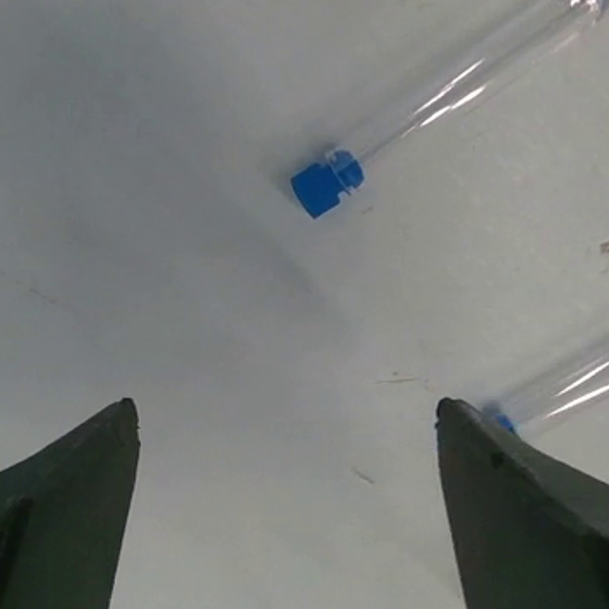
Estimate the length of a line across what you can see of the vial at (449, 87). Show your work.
Real size ≈ 1.2 cm
Opposite edges: (438, 71), (465, 108)
Size in pixels = √((465 − 438)² + (108 − 71)²) = 46 px
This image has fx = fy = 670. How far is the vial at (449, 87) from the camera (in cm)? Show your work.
Distance from the camera = focal length × real size ÷ size in pixels = 670 × 1.2 ÷ 46 = 17.5 cm
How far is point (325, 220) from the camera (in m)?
0.188
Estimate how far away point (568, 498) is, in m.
0.091
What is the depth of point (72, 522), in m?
0.108
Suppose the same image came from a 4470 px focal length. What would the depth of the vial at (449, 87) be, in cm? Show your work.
Distance from the camera = focal length × real size ÷ size in pixels = 4470 × 1.2 ÷ 46 = 116.6 cm
